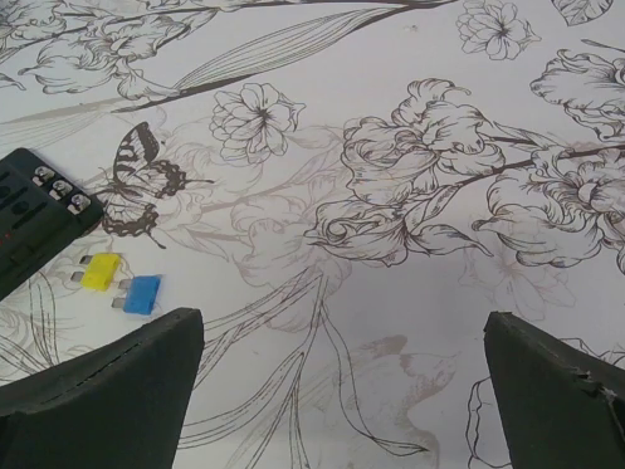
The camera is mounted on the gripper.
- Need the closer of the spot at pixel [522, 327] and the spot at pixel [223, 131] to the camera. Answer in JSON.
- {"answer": "spot at pixel [522, 327]"}
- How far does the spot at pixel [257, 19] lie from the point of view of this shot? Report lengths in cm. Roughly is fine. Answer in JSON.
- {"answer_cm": 35}
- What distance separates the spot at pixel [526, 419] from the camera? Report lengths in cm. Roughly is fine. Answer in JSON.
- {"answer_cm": 11}
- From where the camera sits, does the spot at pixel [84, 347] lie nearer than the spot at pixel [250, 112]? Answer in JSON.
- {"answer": true}
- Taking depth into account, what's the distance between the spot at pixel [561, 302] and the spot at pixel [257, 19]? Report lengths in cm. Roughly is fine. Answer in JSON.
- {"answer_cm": 26}
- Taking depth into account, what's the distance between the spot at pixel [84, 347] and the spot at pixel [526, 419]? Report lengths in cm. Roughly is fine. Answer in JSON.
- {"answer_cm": 19}
